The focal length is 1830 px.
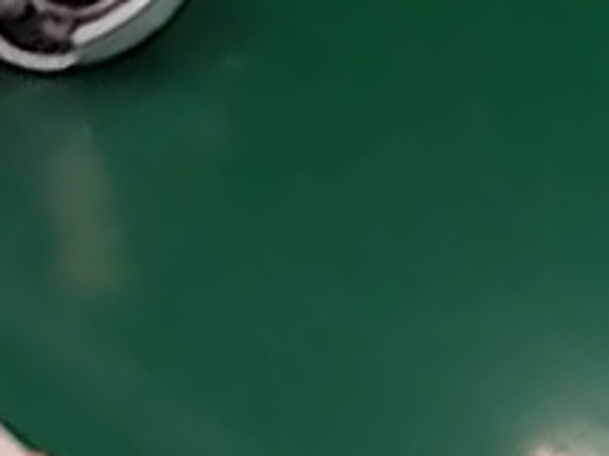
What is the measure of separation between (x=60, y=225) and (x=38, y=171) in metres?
0.027

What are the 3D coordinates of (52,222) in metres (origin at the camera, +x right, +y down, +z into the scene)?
(-0.108, -0.002, 0.783)

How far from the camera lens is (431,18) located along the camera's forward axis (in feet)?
2.539

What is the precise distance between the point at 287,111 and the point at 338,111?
2.2 centimetres

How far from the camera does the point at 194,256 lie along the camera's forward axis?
81.1 cm

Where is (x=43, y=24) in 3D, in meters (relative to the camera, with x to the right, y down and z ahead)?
(-0.110, -0.087, 0.769)

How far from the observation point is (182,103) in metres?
0.779

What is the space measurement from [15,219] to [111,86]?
0.073 metres

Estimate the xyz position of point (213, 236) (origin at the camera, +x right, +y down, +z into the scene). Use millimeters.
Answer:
(-40, 4, 808)

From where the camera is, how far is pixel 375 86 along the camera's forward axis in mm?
785

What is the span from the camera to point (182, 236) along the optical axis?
80.5 cm

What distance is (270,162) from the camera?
81.1cm

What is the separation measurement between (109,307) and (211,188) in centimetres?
7.4

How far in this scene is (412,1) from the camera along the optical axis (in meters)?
0.769

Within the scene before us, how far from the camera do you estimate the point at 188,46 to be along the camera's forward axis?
77.2 centimetres

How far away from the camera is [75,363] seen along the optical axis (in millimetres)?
828

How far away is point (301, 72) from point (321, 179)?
5.9 centimetres

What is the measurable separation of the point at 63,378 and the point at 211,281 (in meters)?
0.083
